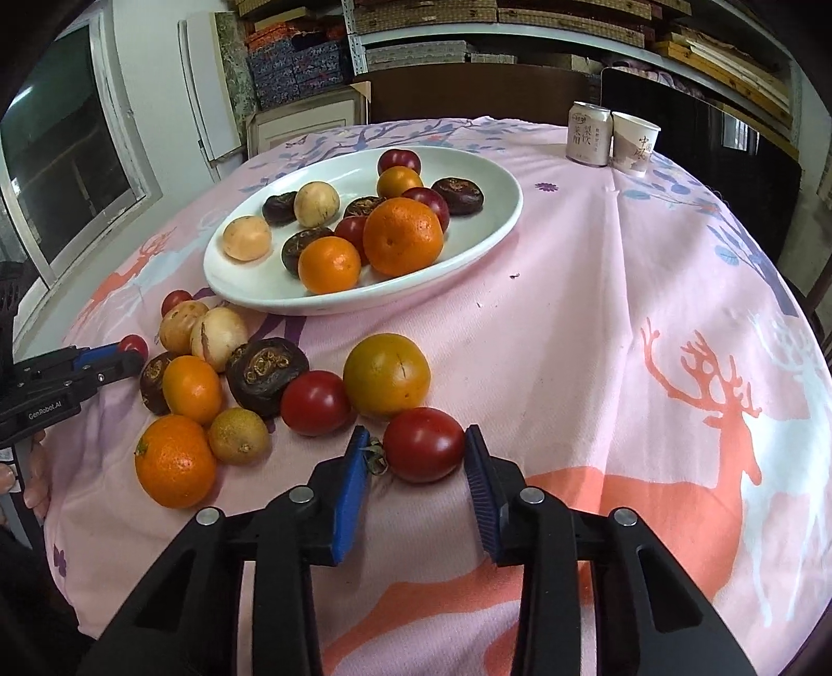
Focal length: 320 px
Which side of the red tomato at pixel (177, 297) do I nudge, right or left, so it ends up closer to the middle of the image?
left

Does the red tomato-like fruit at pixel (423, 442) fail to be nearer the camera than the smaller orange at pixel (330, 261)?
no

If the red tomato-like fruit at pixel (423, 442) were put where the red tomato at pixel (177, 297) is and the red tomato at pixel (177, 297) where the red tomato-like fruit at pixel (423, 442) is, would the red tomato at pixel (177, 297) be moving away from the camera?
no

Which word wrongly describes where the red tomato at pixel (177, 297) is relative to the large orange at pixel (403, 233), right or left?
right

